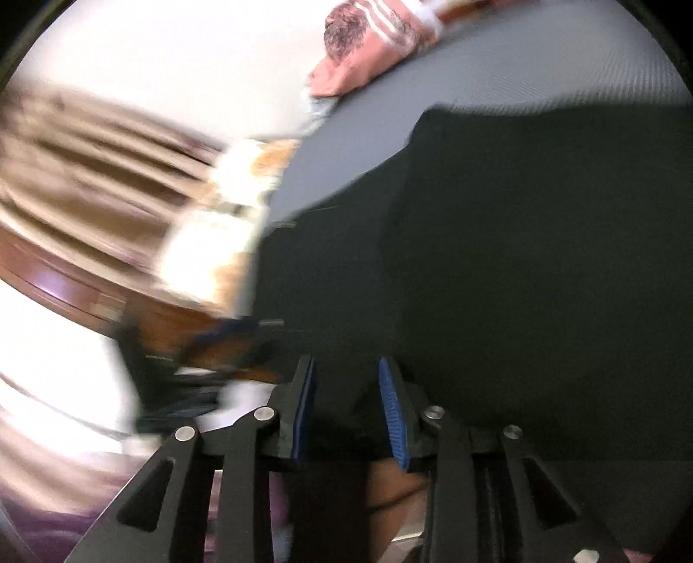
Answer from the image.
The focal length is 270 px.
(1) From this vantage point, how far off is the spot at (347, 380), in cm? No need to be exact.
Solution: 15
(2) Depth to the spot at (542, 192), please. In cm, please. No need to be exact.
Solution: 10
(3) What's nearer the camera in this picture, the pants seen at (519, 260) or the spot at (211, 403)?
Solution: pants seen at (519, 260)
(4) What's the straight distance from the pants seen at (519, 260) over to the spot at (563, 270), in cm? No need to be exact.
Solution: 2
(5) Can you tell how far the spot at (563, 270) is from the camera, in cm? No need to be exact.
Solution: 9
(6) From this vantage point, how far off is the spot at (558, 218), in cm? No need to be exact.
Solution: 9
